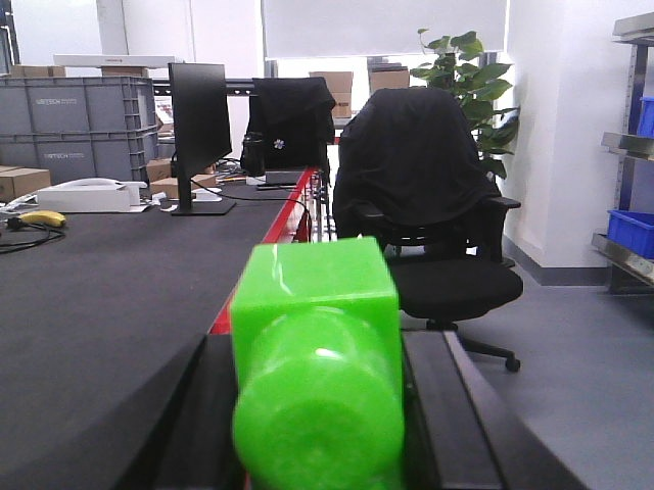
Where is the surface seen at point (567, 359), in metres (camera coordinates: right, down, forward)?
(1.021, 0.562, 2.065)

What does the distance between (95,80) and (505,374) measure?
1.913 m

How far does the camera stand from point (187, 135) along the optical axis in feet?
4.610

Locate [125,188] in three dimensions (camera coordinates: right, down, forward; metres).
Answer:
(-0.608, -0.106, 1.622)

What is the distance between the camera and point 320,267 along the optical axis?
0.344ft

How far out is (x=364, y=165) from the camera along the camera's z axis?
2.039m

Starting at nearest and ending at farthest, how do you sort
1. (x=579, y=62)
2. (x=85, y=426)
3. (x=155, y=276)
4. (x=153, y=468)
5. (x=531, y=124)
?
(x=153, y=468), (x=85, y=426), (x=155, y=276), (x=579, y=62), (x=531, y=124)

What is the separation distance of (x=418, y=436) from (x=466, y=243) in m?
2.162

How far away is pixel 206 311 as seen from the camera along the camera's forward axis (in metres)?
0.866

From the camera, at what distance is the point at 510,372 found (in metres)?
1.990

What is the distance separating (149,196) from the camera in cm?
180.2

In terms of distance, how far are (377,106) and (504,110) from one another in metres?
1.326

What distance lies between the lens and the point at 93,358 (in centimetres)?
71.7

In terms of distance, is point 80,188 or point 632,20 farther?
point 632,20

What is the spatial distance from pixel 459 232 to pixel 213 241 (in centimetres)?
122.0

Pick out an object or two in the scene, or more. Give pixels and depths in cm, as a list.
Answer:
- conveyor (103, 296): 95.4 cm
- monitor (199, 127): 151.1 cm
- bright green block (315, 338): 8.4 cm

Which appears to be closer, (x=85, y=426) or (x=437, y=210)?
(x=85, y=426)

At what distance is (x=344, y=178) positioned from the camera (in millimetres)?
2044
